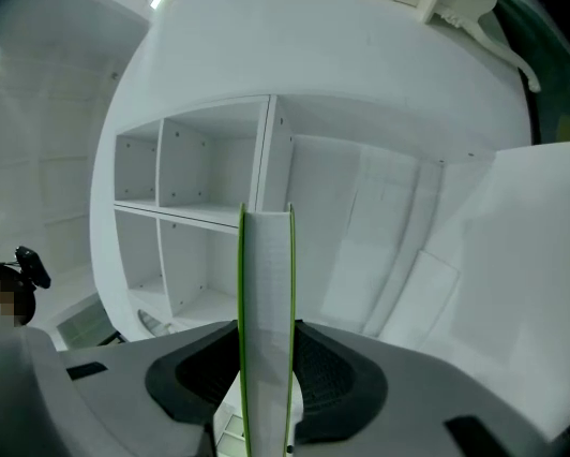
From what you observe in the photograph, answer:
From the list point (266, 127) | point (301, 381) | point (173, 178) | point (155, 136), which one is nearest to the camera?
point (301, 381)

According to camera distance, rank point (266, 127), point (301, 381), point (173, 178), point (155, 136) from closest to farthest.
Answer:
1. point (301, 381)
2. point (266, 127)
3. point (173, 178)
4. point (155, 136)

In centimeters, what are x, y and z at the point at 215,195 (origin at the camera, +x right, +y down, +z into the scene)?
(-26.6, -13.0, 58.9)

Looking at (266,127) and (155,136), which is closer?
(266,127)

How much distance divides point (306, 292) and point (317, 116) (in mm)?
578

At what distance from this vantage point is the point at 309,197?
1.765 ft

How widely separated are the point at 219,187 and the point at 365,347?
63.1cm

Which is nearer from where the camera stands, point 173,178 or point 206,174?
point 173,178

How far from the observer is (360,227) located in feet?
1.713

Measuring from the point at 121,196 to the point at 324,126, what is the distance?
75.7cm

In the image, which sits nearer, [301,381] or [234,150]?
[301,381]

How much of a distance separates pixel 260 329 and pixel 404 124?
1.479ft

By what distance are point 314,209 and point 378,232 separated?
0.230 m

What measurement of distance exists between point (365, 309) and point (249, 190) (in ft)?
2.091

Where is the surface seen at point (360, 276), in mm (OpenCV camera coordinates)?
(276, 170, 552)

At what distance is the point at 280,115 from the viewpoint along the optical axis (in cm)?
31.3

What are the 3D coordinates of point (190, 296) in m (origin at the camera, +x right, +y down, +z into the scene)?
(-0.391, 0.283, 0.572)

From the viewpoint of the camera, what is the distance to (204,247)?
627mm

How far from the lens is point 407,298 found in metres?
0.466

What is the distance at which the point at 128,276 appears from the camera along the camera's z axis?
519 mm

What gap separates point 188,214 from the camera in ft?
1.192

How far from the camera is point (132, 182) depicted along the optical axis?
485 mm

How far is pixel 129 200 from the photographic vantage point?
1.534 ft
